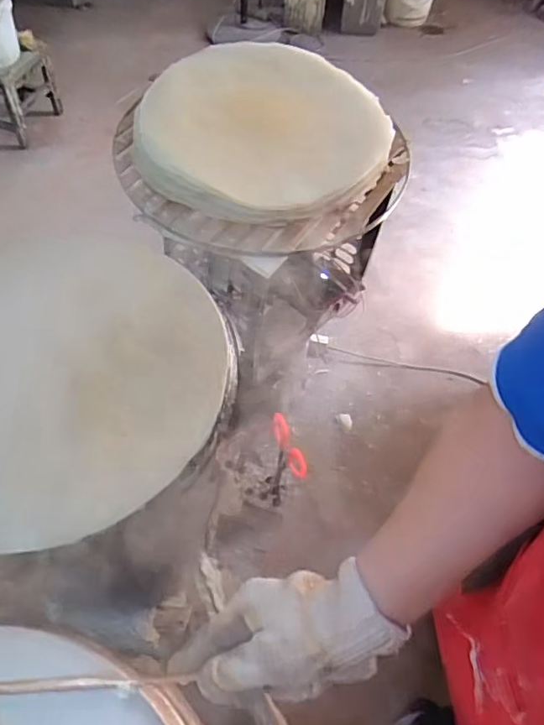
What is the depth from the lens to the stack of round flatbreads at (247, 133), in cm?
88.6
